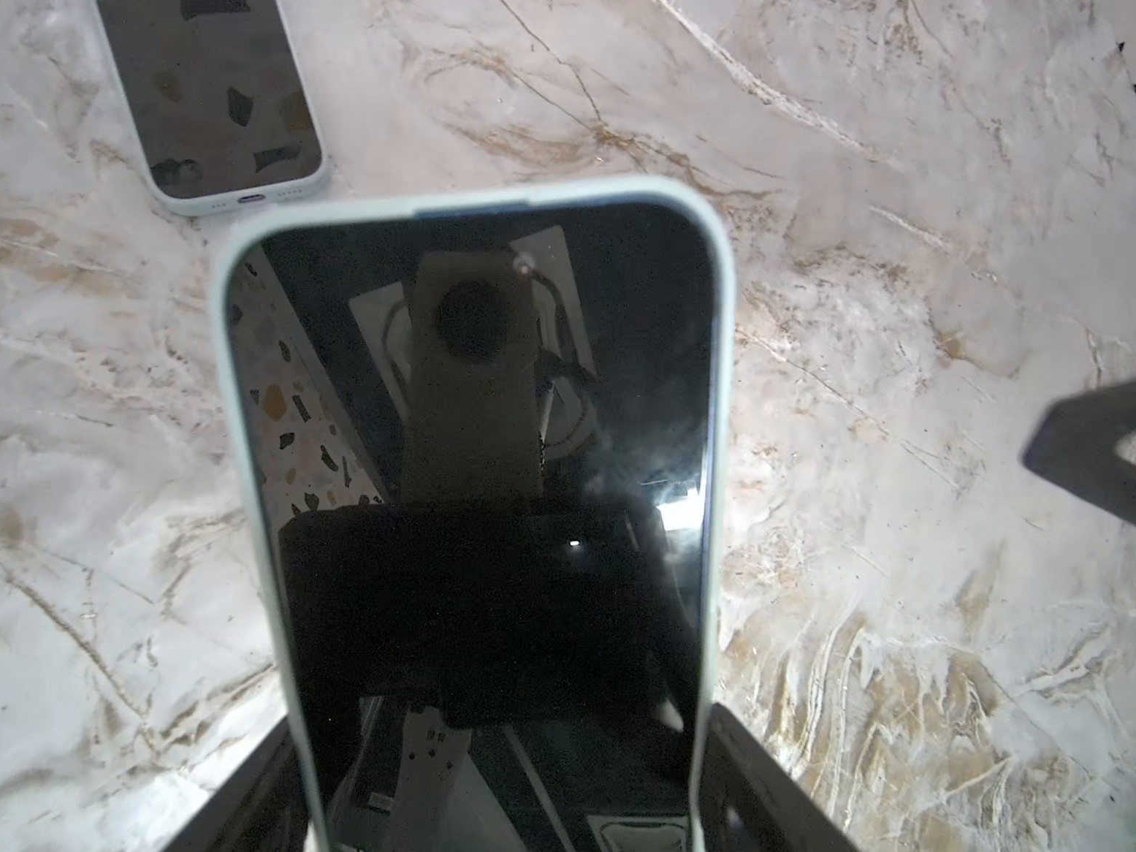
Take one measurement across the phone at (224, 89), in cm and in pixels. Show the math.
True size ≈ 7.1 cm
Endpoints: (131, 118), (297, 68)
Apparent size = sqrt((297 - 131)^2 + (118 - 68)^2) = 173 px
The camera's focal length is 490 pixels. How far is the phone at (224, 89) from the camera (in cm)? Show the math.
Distance from the camera = focal length * true size / apparent size = 490 * 7.1 / 173 = 20.1 cm
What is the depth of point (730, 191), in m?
0.282
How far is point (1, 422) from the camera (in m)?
0.191
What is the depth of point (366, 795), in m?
0.085
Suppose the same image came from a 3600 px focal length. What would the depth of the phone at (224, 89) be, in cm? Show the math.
Distance from the camera = focal length * true size / apparent size = 3600 * 7.1 / 173 = 147.7 cm
